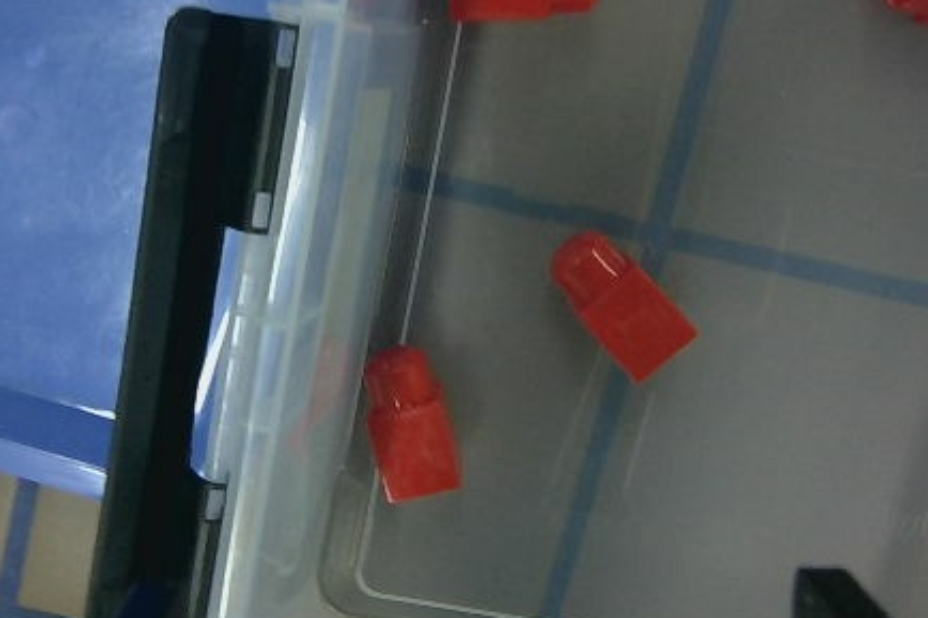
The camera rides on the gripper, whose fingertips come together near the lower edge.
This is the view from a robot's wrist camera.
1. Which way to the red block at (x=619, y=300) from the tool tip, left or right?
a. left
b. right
b
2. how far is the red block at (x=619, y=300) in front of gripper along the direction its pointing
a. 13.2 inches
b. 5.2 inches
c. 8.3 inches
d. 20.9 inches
c
